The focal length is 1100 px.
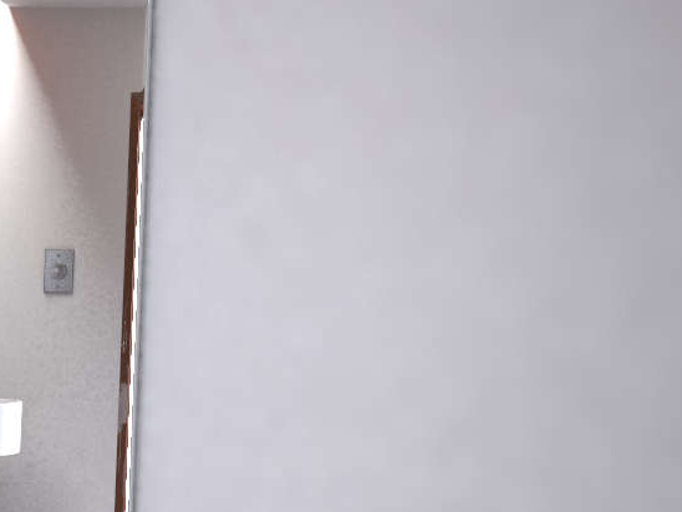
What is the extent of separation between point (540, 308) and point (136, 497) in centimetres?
60

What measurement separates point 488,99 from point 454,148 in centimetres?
8

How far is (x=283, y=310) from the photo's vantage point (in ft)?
4.83

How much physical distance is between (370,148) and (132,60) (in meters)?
0.34

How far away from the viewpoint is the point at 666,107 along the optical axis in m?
1.43

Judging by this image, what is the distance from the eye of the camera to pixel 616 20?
57.1 inches

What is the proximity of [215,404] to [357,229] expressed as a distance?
0.30 meters

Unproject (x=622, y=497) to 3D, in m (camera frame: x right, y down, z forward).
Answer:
(0.36, 0.31, 1.40)

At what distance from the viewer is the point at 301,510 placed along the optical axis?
4.75 feet

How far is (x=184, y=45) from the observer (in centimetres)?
152

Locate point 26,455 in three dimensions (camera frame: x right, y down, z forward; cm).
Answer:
(-42, 27, 148)

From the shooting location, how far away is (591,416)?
1.41 m

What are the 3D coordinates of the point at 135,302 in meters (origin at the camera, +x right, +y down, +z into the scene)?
(-0.28, 0.06, 1.48)

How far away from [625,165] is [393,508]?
539mm

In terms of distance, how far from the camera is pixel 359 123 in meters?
1.48

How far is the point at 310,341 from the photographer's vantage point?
4.81ft

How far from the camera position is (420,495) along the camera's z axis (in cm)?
143

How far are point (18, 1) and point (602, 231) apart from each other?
850mm
